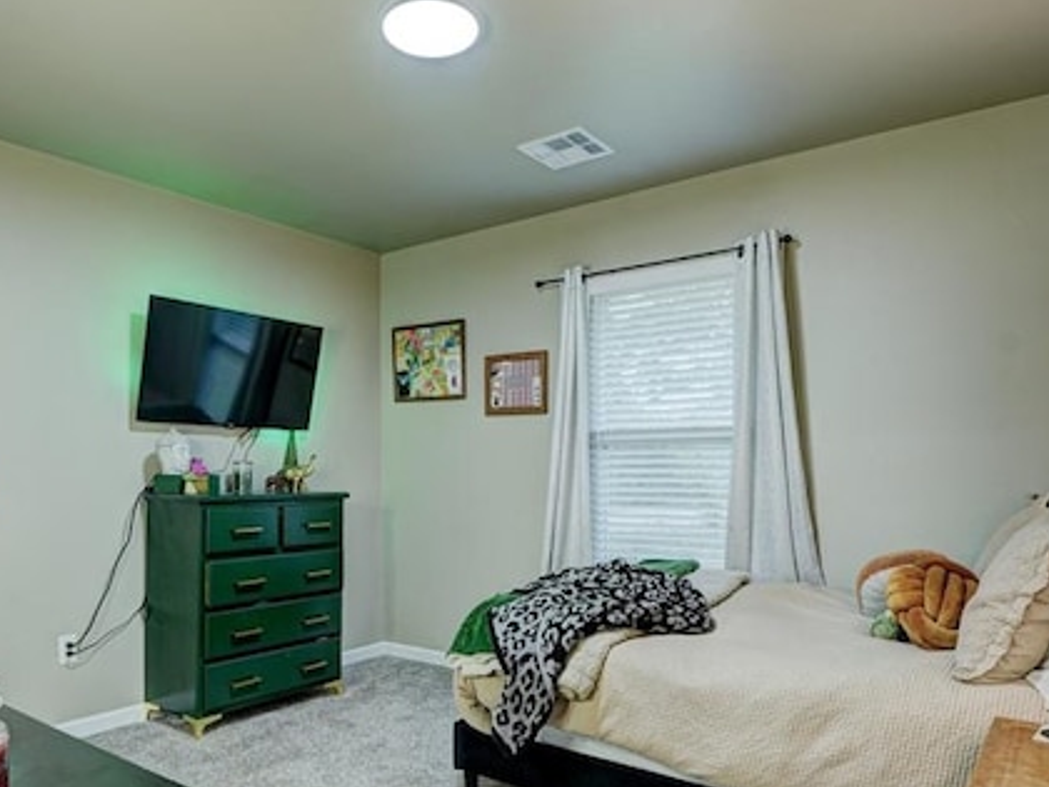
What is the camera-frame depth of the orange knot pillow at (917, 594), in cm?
213.5
